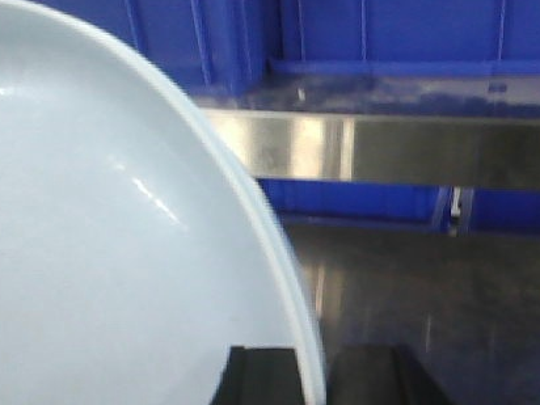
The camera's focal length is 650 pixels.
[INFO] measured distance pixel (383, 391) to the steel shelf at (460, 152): 42.6 cm
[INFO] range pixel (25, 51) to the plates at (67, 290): 5.6 cm
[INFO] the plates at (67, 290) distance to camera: 16.2 cm
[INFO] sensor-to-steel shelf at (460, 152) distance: 49.8 cm
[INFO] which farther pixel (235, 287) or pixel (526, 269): pixel (526, 269)
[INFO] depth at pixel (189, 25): 61.1 cm
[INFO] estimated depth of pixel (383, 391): 9.8 cm
